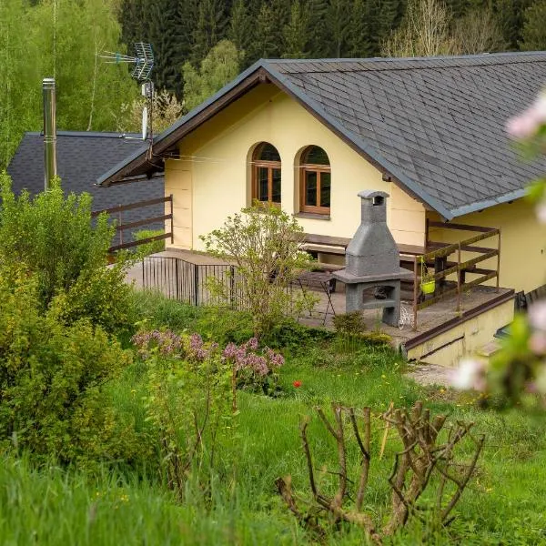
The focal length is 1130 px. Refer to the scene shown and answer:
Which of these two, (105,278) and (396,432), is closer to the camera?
(396,432)

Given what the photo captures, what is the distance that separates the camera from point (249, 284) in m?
14.6

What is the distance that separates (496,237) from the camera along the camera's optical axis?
18.9 metres

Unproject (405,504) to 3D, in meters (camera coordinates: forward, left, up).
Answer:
(6.04, -0.71, -1.24)

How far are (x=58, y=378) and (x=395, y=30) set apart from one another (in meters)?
59.1

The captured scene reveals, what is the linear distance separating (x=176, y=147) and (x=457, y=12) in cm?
4714

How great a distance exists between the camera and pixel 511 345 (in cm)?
284

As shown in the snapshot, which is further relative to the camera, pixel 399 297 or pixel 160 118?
pixel 160 118

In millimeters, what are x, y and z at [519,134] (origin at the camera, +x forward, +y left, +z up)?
(2580, -563, 318)

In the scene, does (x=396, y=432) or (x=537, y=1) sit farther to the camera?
(x=537, y=1)

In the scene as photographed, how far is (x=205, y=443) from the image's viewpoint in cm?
826

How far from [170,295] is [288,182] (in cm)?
293

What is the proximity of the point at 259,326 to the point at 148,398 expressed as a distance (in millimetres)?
6676

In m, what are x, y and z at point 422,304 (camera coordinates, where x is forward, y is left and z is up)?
(16.00, -2.12, -0.45)

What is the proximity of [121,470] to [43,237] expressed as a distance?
6.19m

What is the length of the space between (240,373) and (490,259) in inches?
291

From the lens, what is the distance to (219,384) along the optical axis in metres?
8.13

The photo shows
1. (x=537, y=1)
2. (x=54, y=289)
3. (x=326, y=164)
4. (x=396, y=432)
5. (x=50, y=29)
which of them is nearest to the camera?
(x=396, y=432)

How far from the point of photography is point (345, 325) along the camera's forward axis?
1438 centimetres

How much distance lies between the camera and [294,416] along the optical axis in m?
10.4

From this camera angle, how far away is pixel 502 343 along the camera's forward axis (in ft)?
9.86

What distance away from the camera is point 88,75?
50.2 m

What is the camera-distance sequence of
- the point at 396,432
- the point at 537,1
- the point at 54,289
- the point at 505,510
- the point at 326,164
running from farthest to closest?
the point at 537,1, the point at 326,164, the point at 54,289, the point at 396,432, the point at 505,510
